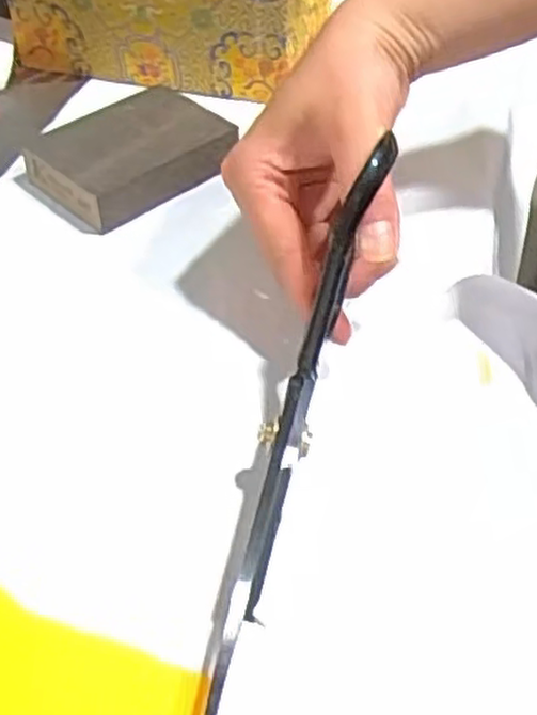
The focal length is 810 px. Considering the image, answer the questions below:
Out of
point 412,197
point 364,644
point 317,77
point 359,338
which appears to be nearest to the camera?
point 364,644

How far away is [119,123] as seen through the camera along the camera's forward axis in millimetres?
450

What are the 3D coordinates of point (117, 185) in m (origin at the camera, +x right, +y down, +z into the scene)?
(-0.078, -0.089, 0.419)

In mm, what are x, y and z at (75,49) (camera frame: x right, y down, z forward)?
(-126, -201, 525)

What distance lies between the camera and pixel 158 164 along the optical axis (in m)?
0.43

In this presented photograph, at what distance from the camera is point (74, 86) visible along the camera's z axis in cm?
54.2

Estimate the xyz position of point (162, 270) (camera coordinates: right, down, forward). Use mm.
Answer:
(-54, -45, 414)

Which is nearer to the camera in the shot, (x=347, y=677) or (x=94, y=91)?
(x=347, y=677)

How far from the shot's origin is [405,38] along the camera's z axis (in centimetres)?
34.5

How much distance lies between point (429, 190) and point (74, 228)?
19.6cm

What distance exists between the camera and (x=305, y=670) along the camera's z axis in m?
0.28

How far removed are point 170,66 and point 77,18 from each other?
6.4 cm

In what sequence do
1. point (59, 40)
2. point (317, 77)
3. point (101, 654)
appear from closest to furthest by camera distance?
point (101, 654), point (317, 77), point (59, 40)

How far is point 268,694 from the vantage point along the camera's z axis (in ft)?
0.92

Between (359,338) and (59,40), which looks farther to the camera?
(59,40)

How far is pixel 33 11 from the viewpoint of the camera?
513 mm

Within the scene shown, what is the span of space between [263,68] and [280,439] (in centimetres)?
28.8

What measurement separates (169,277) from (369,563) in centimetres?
17.5

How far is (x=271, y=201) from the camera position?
0.34 m

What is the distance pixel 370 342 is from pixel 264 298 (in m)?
0.06

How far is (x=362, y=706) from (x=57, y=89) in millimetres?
424

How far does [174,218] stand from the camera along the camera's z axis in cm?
44.5
